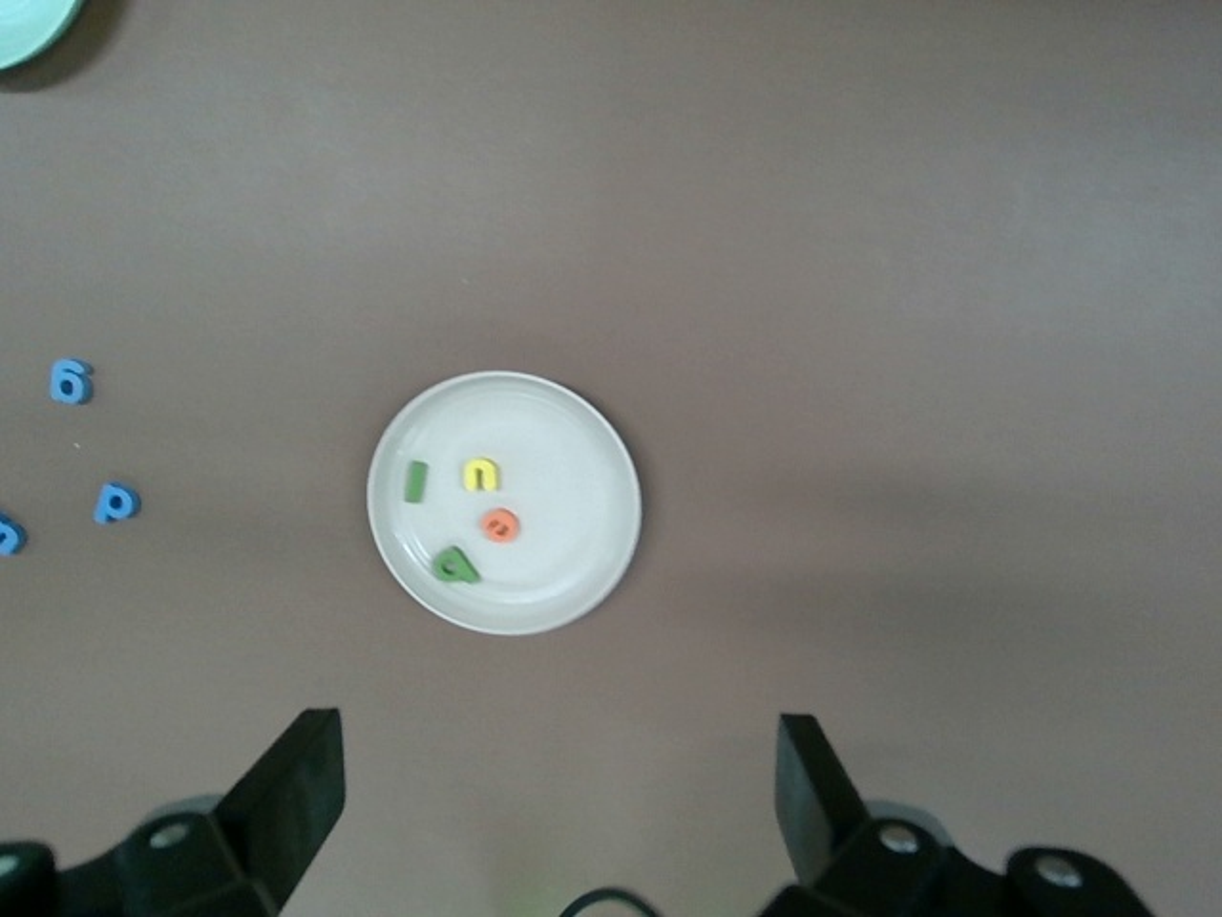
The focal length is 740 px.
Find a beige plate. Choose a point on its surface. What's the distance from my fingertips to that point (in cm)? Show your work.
Where the fingertips would meet: pixel (567, 730), depth ≈ 16.4 cm
Beige plate: pixel (573, 478), depth ≈ 55.5 cm
Ahead = object depth - fingertip depth = 55.5 - 16.4 = 39.1 cm
Right of the fingertips ≈ -2.1 cm
Down from the fingertips ≈ -4.7 cm
Distance = √(ahead² + right² + down²) = √(39.1² + (-2.1)² + (-4.7)²) = 39.4 cm
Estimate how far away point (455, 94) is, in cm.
50.1
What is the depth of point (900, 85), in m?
0.493
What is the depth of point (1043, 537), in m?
0.559
